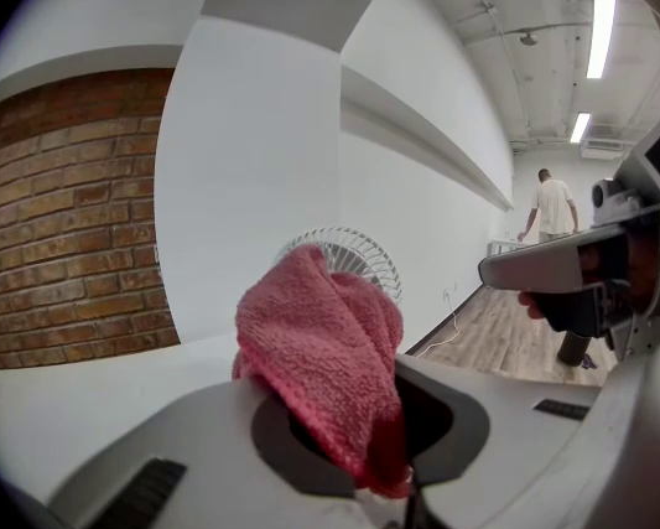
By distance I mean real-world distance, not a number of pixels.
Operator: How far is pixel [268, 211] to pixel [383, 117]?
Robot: The distance is about 75.0 cm.
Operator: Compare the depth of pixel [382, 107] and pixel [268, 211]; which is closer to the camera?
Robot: Closer: pixel [268, 211]
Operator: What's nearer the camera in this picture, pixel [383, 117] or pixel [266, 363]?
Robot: Pixel [266, 363] is nearer the lens.
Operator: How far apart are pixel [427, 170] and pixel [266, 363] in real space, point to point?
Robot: It comes to 125.6 cm.
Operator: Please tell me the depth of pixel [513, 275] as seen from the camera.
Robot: It's roughly 9.1 cm from the lens.
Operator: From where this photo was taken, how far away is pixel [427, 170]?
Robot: Around 97.3 cm.
